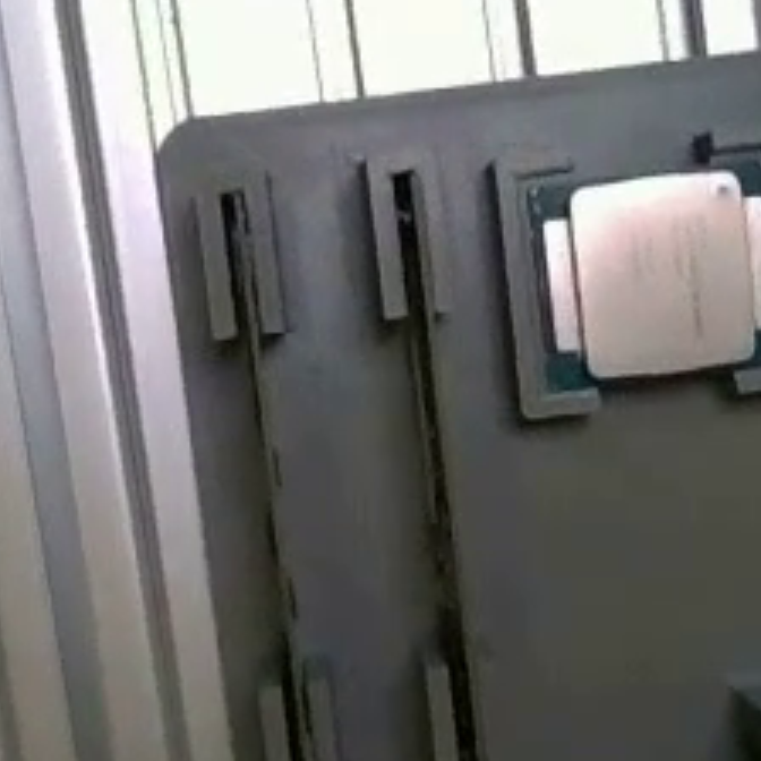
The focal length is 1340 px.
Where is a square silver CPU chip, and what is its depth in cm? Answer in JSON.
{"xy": [657, 242], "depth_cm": 28.8}
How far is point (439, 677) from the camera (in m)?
0.29
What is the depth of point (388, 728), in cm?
30.8
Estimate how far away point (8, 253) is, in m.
0.31
